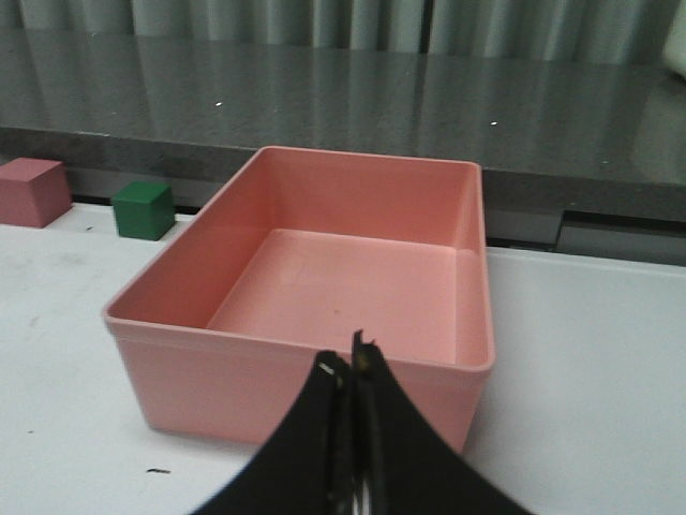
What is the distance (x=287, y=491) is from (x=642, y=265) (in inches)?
24.21

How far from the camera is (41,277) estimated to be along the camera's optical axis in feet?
1.772

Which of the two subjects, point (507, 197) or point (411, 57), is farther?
point (411, 57)

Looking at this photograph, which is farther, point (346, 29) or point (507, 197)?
point (346, 29)

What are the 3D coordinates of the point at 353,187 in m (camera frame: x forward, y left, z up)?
(0.581, -0.015, 0.064)

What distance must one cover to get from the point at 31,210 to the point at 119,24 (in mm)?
782

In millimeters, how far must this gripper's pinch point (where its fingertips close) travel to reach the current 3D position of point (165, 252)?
307

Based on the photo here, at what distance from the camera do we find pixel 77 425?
0.380 meters

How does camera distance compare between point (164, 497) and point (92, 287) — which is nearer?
point (164, 497)

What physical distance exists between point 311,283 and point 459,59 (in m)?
0.725

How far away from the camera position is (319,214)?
1.986ft

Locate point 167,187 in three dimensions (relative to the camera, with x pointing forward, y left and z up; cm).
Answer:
(61.4, 19.9, 6.7)

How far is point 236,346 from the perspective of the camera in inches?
12.32

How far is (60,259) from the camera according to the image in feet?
1.871

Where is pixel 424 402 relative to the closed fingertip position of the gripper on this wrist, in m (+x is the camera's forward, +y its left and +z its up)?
(0.192, -0.047, -0.060)

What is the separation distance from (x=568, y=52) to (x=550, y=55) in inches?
1.71

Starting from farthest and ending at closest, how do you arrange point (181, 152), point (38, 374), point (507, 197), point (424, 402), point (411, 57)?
point (411, 57), point (181, 152), point (507, 197), point (38, 374), point (424, 402)

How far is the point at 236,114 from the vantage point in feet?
2.353

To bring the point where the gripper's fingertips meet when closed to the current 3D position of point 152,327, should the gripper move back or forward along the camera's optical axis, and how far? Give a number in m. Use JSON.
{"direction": "forward", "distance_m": 0.201}

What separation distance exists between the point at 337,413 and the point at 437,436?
18 mm

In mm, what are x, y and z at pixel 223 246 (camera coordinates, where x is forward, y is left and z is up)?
(493, 109, -1)

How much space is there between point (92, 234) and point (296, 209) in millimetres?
238

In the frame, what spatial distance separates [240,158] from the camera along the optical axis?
606mm

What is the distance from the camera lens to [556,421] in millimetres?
389

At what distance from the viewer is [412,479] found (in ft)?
0.221

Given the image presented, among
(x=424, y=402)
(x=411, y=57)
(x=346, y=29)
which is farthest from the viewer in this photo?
(x=346, y=29)

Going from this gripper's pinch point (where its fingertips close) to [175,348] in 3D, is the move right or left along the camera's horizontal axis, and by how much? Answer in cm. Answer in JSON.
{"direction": "left", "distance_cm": 10.3}
